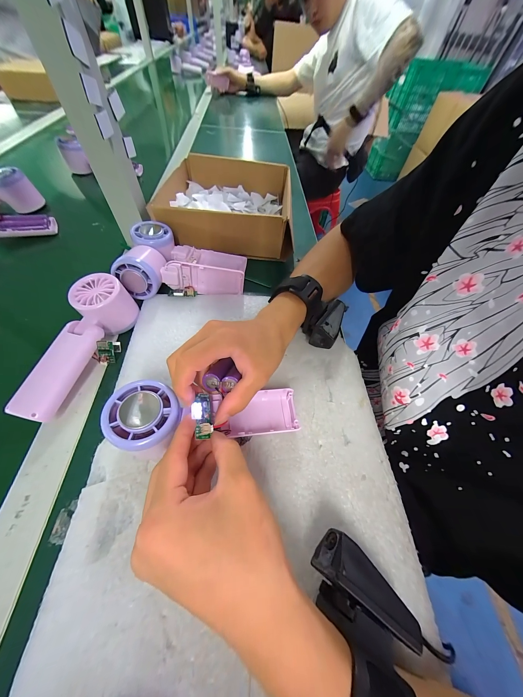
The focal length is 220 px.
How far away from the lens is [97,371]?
0.259 meters

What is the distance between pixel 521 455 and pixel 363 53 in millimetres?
1299

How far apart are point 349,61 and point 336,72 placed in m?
0.055

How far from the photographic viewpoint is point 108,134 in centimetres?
26.1

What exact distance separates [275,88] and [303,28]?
2.422ft

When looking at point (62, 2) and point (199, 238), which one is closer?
point (62, 2)

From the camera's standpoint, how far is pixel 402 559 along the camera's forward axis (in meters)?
0.184

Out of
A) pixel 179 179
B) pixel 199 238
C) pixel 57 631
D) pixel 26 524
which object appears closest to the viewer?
pixel 57 631

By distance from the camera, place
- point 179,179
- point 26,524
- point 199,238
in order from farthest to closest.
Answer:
point 179,179, point 199,238, point 26,524

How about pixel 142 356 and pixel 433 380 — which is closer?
pixel 433 380

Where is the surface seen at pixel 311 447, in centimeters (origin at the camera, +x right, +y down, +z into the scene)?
(5.0, 9.9, 22.5)

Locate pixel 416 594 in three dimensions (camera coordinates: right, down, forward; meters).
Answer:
(0.120, 0.192, 0.175)

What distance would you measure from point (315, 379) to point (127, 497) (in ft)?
0.698

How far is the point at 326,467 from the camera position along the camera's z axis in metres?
0.215

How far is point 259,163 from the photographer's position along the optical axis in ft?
1.458

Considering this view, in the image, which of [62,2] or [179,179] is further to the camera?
[179,179]

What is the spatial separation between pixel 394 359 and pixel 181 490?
0.214 m

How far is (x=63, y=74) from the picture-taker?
22.6 centimetres

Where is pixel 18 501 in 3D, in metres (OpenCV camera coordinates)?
(-0.208, 0.131, 0.192)

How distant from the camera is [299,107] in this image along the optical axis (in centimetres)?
121.8

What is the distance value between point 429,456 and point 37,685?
0.327m

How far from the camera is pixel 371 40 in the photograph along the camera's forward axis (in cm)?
77.3

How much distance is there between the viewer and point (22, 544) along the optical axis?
0.589 feet
